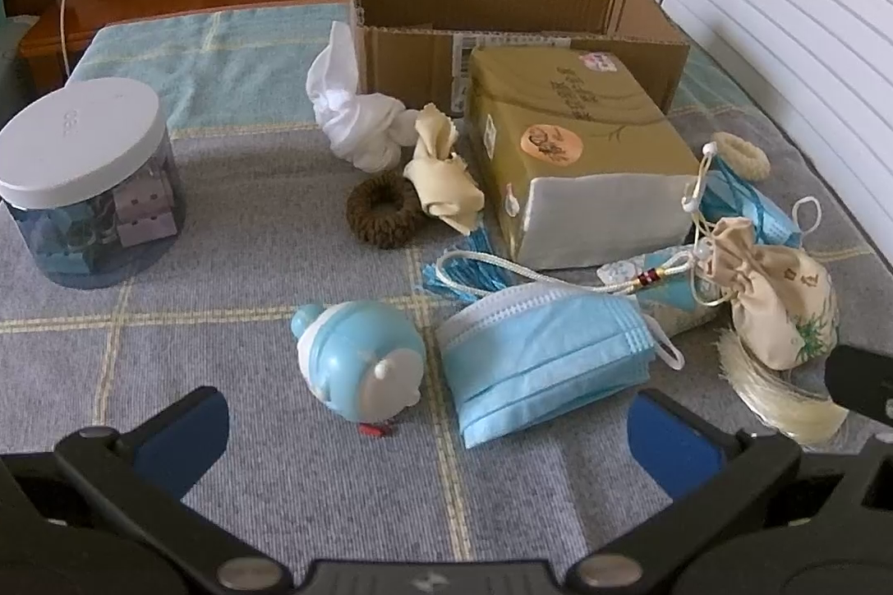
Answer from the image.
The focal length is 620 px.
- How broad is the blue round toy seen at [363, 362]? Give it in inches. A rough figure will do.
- Something like 2 in.
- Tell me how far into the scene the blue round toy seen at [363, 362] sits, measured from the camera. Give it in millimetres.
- Roughly 209 mm.
